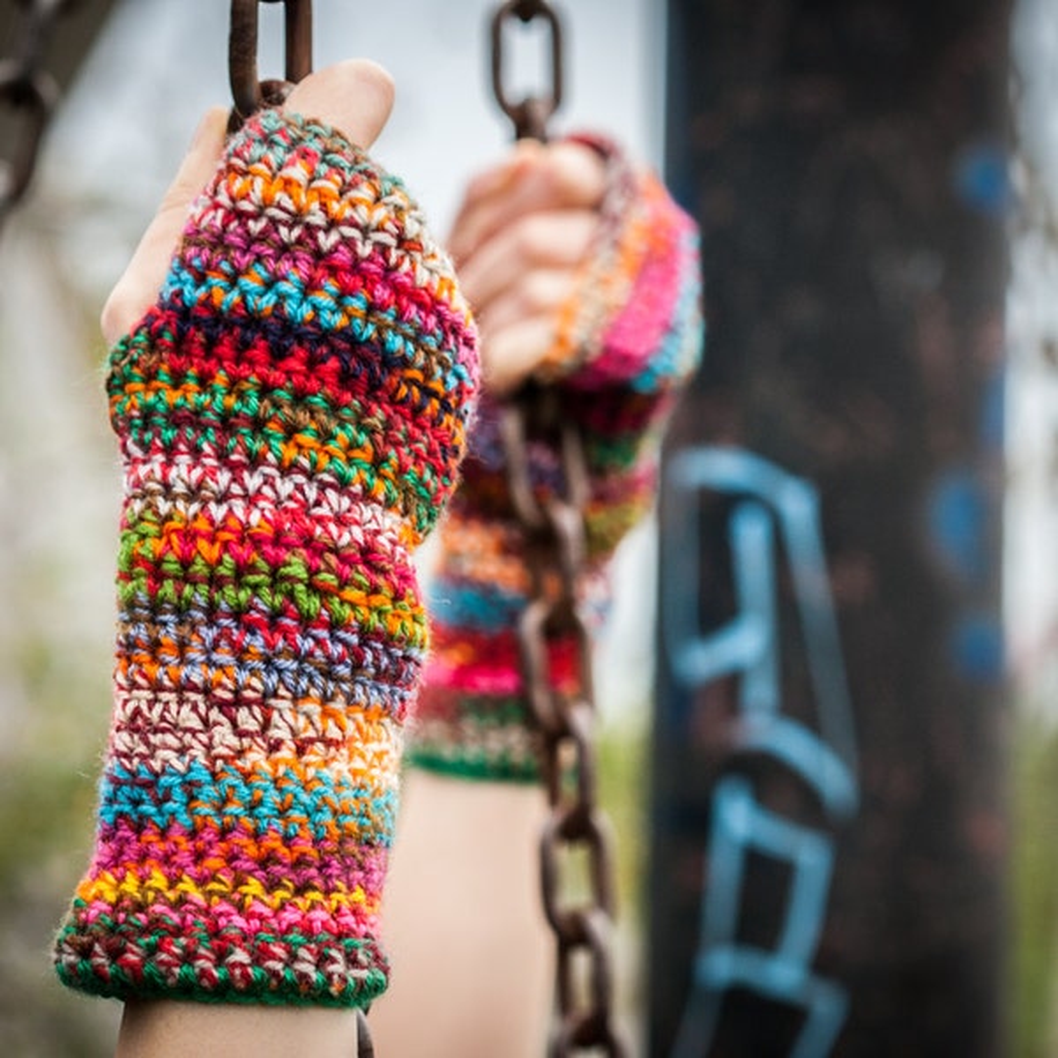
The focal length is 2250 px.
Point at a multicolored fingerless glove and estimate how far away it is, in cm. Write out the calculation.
Location: (274, 577)
Edges: (217, 1000), (330, 133)
Size in pixels = √((330 − 217)² + (1000 − 133)²) = 874 px
True size ≈ 20.0 cm
Distance = focal length × true size ÷ size in pixels = 2250 × 20.0 ÷ 874 = 51.5 cm
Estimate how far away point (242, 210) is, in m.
0.515
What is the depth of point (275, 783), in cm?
50.6
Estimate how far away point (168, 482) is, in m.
0.513
